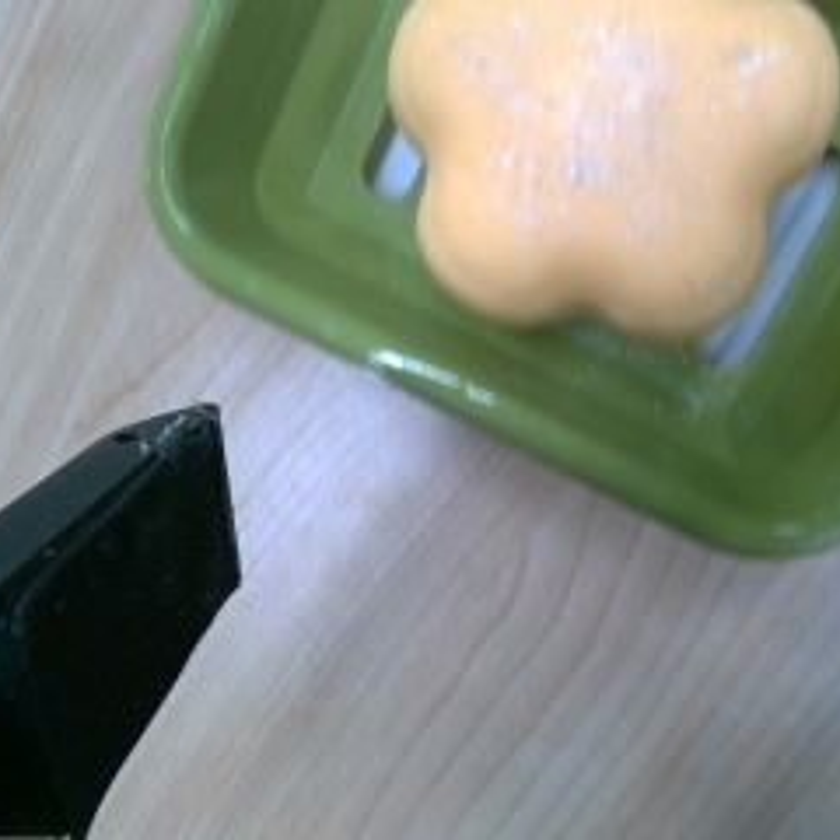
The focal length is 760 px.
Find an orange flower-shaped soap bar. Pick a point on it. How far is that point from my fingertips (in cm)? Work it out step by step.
Where the fingertips would meet: at (596, 433), depth ≈ 11.2 cm
Orange flower-shaped soap bar: at (614, 120), depth ≈ 9.7 cm
Ahead = object depth − fingertip depth = 9.7 − 11.2 = -1.5 cm
Right of the fingertips ≈ 0.1 cm
Down from the fingertips ≈ -4.0 cm
Distance = √(ahead² + right² + down²) = √((-1.5)² + 0.1² + (-4.0)²) = 4.3 cm
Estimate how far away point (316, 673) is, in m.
0.164
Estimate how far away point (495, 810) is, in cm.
16.6
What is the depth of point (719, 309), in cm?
10.2
